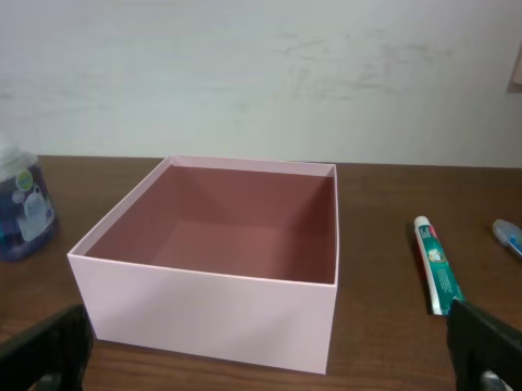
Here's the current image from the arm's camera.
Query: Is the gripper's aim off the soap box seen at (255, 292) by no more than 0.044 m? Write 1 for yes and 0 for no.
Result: 0
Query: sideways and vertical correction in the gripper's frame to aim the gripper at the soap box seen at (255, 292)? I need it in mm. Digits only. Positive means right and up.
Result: [-4, -82]
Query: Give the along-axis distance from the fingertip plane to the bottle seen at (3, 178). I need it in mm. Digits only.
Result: 260
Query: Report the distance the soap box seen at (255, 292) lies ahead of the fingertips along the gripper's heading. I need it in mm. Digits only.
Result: 110
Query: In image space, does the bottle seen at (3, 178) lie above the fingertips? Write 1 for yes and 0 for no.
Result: 1
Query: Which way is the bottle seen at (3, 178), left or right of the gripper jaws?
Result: left
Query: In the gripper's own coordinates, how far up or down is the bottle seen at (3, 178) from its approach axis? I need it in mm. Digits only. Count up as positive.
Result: -63
